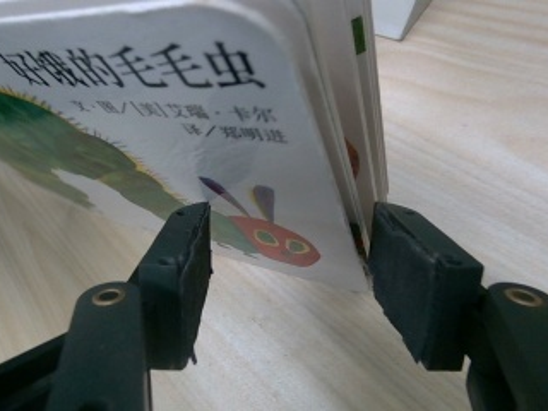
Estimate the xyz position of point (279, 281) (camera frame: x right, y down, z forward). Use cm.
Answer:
(0.2, 3.3, 16.1)

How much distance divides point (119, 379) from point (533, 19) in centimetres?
21.4

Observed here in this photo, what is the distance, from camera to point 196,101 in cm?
6.5

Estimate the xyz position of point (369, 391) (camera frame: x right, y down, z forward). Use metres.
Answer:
(0.034, 0.067, 0.134)

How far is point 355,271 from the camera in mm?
113

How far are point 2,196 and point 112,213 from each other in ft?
0.386

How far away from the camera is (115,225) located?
0.666ft

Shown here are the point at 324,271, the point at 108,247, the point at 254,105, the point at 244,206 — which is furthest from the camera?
the point at 108,247

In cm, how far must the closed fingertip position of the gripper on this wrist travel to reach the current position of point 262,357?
6.7

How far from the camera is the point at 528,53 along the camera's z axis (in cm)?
16.7

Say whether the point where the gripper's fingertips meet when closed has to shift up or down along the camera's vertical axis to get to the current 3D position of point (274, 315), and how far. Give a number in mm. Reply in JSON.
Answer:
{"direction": "down", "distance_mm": 40}

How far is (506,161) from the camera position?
152 millimetres

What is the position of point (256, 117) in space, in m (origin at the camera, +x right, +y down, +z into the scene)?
(-0.003, -0.015, 0.063)

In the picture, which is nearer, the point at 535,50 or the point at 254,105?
the point at 254,105

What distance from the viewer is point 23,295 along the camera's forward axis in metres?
0.205

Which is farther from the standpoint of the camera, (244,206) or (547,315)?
(244,206)

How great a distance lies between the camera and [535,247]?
13.7 centimetres

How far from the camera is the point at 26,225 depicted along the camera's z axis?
0.227m

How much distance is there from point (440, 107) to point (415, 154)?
2.6 centimetres

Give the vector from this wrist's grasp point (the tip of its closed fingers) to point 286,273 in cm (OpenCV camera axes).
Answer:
(0.1, 2.3, 4.7)

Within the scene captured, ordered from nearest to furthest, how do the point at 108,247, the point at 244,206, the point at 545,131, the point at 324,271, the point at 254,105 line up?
the point at 254,105
the point at 244,206
the point at 324,271
the point at 545,131
the point at 108,247

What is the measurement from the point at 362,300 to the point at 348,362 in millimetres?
24

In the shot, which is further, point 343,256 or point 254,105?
point 343,256

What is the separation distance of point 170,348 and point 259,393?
3.49 inches

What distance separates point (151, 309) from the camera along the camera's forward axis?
70mm

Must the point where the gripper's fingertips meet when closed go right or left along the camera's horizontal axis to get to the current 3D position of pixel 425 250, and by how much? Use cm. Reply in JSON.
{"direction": "right", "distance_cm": 2.6}
